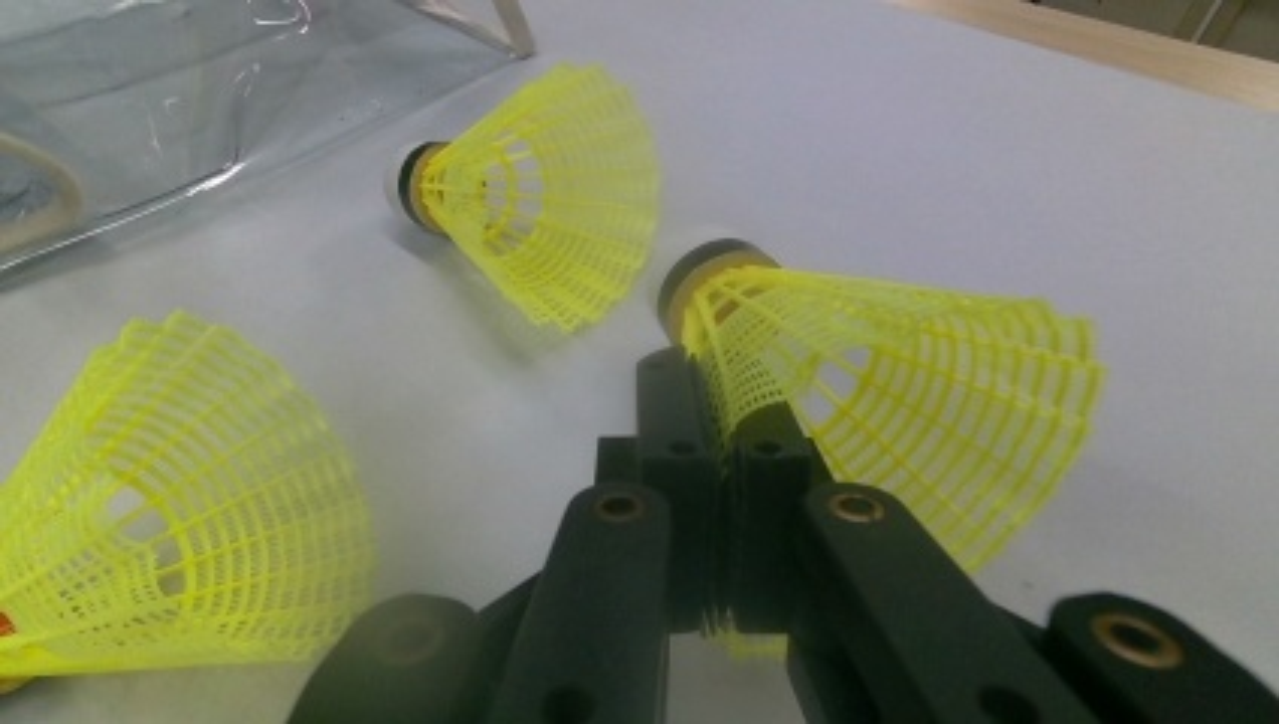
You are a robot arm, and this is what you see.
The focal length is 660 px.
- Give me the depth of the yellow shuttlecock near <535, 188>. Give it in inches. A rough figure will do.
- Around 8 inches.
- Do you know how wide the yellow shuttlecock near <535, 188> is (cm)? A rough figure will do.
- Around 6 centimetres.
